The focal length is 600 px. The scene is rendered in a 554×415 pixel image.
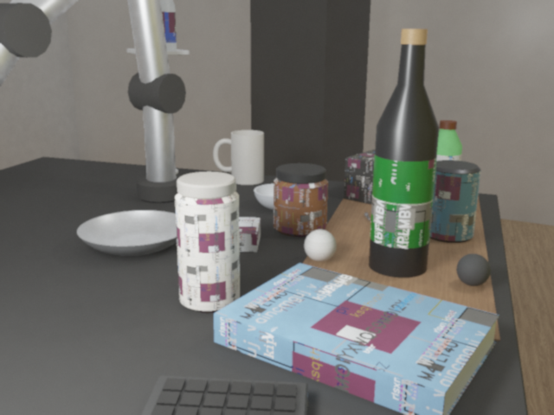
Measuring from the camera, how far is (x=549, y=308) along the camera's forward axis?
2.36 metres

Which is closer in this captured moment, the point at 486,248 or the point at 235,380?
the point at 235,380

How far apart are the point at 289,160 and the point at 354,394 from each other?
1498mm

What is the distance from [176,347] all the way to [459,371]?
0.27 meters

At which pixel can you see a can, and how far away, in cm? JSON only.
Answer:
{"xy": [454, 201], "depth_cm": 85.3}

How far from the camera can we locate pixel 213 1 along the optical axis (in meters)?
3.87

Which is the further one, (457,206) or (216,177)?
(457,206)

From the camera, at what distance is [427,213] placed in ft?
2.42

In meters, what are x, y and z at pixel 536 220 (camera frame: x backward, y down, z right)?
(-3.376, 0.076, 1.465)

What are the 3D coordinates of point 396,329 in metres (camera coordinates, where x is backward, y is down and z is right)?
(-0.561, 0.115, 0.113)

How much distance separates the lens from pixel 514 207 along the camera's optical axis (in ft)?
11.18

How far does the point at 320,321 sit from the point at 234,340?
86 mm

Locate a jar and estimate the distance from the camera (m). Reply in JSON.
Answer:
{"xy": [299, 199], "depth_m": 0.872}

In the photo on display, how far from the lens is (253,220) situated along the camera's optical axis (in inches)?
34.75

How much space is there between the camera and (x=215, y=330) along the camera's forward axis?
0.59m

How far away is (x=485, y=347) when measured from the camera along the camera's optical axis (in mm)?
570

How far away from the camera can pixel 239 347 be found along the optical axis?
580 millimetres

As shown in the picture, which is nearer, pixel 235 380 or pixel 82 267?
pixel 235 380

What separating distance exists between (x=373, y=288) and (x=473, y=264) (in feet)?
0.48
